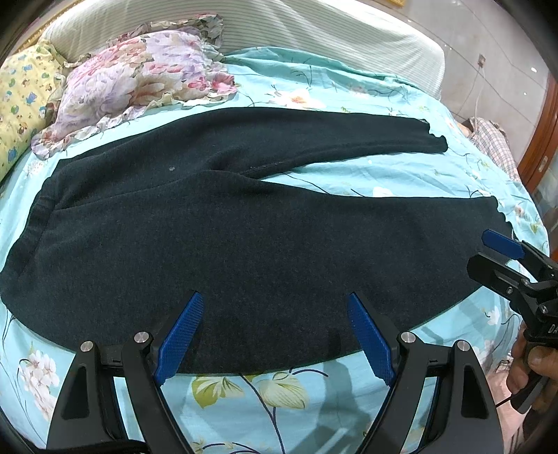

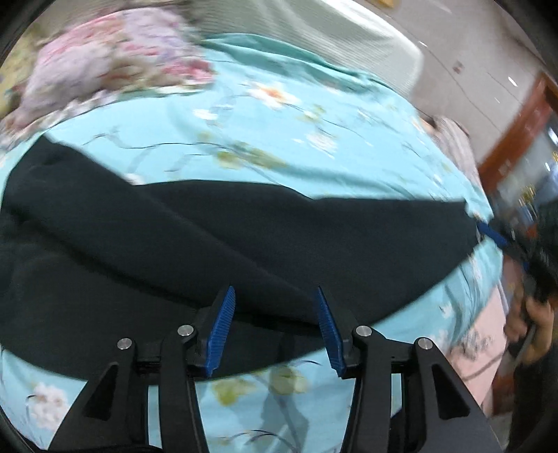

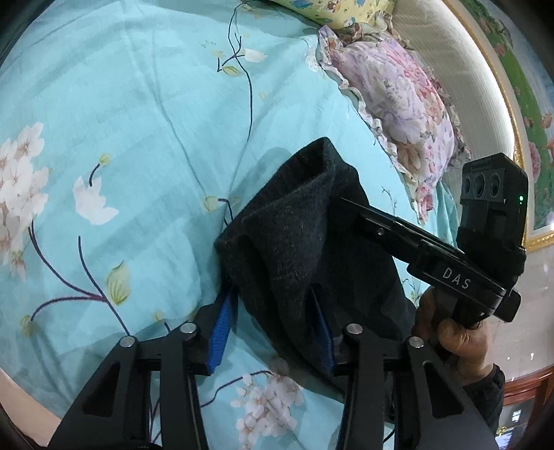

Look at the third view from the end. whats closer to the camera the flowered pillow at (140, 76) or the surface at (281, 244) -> the surface at (281, 244)
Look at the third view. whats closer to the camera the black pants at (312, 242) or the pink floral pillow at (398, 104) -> the black pants
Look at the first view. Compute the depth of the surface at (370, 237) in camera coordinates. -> 6.8 inches
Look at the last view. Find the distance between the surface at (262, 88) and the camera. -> 5.7 inches
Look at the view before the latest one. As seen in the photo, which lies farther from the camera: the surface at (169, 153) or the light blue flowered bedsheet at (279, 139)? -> the light blue flowered bedsheet at (279, 139)
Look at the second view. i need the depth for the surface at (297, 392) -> 5.2 inches
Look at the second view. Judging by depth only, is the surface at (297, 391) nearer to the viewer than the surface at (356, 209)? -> yes
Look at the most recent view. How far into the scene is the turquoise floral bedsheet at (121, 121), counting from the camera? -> 3.0 inches
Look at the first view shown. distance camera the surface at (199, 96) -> 12.9 inches
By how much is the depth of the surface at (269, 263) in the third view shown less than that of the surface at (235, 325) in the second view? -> 2.1 inches
